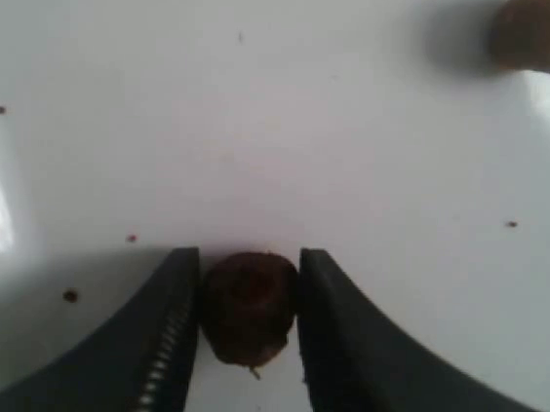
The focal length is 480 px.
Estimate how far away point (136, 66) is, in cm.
11.5
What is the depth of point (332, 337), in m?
0.085
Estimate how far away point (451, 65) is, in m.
0.128
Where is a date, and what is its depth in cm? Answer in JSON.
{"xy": [249, 311], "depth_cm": 10.5}
